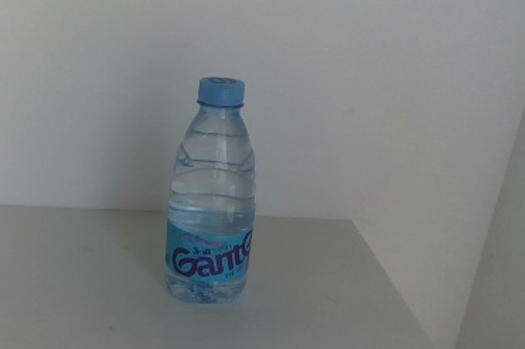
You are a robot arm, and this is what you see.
Taking its longest dimension, the bottle located at (x=211, y=194) measures about 17.0cm.
Width-wise, the bottle located at (x=211, y=194) comes in at 6.2cm.
The image puts the bottle located at (x=211, y=194) at a depth of 47.2cm.
